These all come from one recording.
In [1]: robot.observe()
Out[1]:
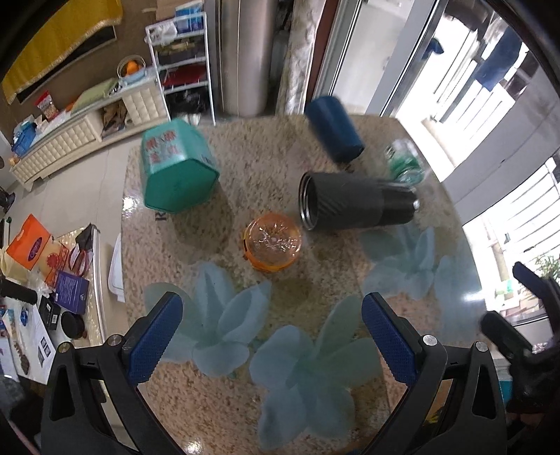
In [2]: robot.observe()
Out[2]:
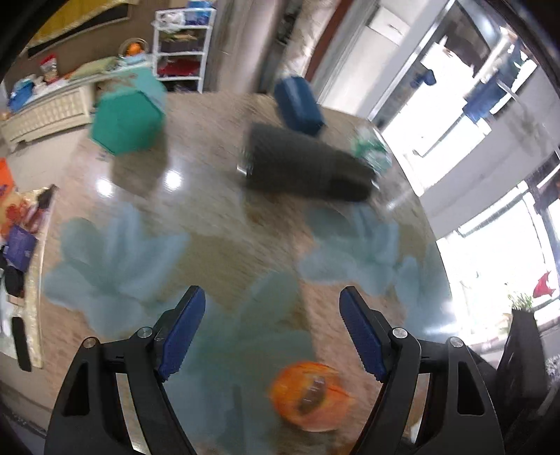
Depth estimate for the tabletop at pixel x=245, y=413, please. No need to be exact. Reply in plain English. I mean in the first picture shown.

The scene depth at the tabletop at pixel x=245, y=413 is 0.20m.

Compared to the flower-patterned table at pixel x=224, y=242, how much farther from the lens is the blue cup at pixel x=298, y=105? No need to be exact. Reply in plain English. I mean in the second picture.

Measured from the camera, the blue cup at pixel x=298, y=105 sits behind the flower-patterned table at pixel x=224, y=242 by 0.07m.

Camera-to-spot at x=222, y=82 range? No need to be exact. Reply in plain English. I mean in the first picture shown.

The spot at x=222, y=82 has a depth from the camera of 1.15m.

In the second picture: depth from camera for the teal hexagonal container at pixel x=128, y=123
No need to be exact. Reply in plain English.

The depth of the teal hexagonal container at pixel x=128, y=123 is 0.19m.

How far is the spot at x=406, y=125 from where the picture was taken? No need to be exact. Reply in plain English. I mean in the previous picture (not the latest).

The camera is separated from the spot at x=406, y=125 by 1.68m.

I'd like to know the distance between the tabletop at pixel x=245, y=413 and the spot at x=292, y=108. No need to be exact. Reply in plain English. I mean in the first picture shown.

Straight-line distance, the tabletop at pixel x=245, y=413 to the spot at x=292, y=108: 1.55m.

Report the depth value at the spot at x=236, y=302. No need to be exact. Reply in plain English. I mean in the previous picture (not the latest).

The spot at x=236, y=302 sits 0.26m from the camera.

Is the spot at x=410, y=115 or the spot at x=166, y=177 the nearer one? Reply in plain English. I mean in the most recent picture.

Of the spot at x=410, y=115 and the spot at x=166, y=177, the lower depth value goes to the spot at x=166, y=177.

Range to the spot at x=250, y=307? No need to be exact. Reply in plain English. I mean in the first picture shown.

The distance from the camera to the spot at x=250, y=307 is 0.26m.

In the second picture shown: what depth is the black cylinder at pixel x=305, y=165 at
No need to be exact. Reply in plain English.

The z-distance from the camera to the black cylinder at pixel x=305, y=165 is 0.22m.

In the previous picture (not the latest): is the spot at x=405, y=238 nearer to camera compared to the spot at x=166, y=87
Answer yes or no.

yes

